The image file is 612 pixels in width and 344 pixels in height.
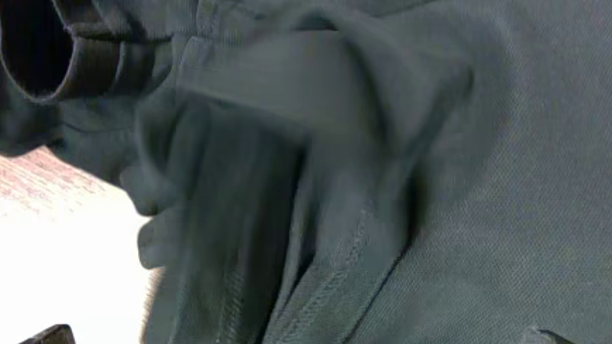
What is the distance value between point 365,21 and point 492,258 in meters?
0.09

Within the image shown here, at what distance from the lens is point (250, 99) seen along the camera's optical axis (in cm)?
15.7

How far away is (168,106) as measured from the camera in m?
0.16

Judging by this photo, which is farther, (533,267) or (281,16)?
(281,16)

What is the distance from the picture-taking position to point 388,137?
0.16m

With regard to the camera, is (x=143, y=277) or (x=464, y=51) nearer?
(x=464, y=51)

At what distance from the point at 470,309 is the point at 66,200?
19.6 cm

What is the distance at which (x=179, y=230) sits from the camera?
6.06 inches

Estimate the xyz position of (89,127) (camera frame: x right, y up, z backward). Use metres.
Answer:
(-0.095, 0.019, -0.201)

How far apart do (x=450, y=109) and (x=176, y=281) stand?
0.364ft

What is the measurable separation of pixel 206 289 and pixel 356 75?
0.295 ft

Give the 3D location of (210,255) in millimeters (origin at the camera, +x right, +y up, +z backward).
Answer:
(-32, -29, -155)

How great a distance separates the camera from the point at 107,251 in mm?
224

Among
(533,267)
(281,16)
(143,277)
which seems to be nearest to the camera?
(533,267)

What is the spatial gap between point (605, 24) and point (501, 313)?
10.3 cm

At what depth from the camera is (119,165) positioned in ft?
0.68

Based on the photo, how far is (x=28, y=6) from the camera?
0.537 ft

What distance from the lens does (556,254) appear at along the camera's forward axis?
0.15 meters

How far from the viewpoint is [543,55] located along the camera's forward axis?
0.15 m

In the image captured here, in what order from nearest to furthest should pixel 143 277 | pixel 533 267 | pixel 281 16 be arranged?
pixel 533 267 → pixel 281 16 → pixel 143 277

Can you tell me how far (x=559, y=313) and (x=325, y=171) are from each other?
0.300 feet

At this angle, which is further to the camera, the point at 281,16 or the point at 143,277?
the point at 143,277

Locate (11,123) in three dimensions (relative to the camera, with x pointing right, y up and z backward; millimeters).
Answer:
(-130, 21, -202)
